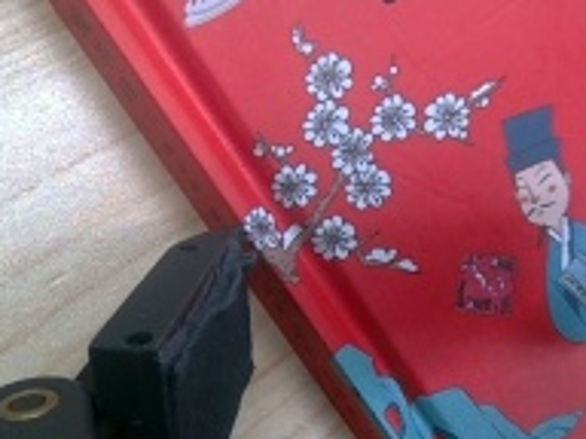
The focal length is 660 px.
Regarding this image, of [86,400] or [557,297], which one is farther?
[557,297]

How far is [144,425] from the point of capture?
66mm

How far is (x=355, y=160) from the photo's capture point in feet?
0.333

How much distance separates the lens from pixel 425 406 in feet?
0.326

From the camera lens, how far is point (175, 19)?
98 millimetres

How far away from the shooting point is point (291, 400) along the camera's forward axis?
0.359ft

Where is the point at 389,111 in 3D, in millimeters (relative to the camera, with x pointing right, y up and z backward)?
(15, 17, -104)

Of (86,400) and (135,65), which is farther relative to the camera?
(135,65)

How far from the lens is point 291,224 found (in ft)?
0.319

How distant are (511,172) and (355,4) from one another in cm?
3.6

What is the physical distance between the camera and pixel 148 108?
97 mm

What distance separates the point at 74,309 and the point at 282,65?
47 millimetres

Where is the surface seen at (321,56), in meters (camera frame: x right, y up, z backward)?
(0.005, 0.024, -0.102)

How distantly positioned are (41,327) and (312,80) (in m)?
0.053

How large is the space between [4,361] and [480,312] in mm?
70

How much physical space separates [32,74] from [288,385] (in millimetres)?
62

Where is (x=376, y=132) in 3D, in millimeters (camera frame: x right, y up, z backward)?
(13, 13, -103)

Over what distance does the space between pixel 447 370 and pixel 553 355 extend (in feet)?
0.064

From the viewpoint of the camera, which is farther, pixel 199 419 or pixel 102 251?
pixel 102 251

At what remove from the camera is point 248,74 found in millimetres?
99

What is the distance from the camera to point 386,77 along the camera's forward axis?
104 millimetres
